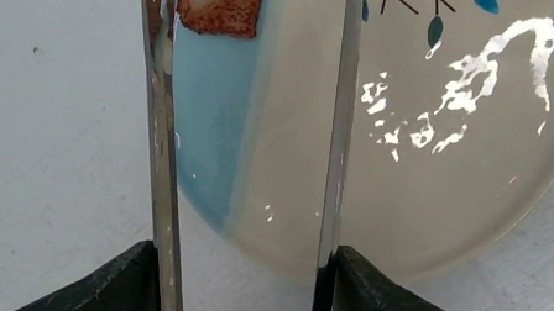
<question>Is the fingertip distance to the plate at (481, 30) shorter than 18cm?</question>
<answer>yes</answer>
